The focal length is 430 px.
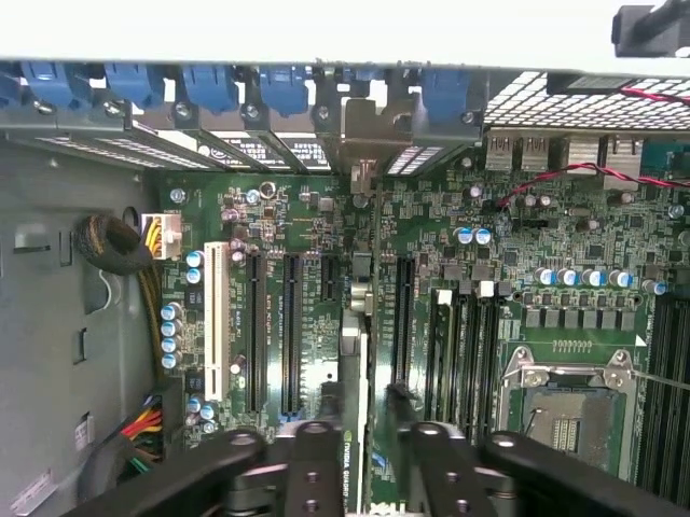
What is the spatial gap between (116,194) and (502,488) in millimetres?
200

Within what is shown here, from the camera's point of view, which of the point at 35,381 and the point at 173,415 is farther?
the point at 173,415

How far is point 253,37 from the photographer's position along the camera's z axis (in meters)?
0.079

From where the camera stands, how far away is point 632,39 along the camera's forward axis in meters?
0.078

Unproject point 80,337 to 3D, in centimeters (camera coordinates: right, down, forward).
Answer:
(-11.3, 3.2, 18.0)

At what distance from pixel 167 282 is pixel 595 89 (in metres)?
0.214

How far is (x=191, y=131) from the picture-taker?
5.05 inches

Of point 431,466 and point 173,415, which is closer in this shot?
point 431,466

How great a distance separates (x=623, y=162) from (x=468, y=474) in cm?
17.8

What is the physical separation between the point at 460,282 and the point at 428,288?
0.021 metres

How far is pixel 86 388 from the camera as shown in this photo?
0.608ft

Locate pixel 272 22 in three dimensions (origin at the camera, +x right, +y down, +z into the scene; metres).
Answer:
(-0.013, -0.045, 0.078)

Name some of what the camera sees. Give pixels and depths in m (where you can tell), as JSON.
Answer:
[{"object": "motherboard", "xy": [519, 323], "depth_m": 0.234}, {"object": "gpu", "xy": [353, 430]}]

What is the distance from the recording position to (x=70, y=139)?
0.449 ft

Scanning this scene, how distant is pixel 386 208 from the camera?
230 mm

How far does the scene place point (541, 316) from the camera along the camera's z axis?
0.756 feet

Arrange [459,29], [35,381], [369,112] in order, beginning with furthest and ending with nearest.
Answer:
[35,381]
[369,112]
[459,29]

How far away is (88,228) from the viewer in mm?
171
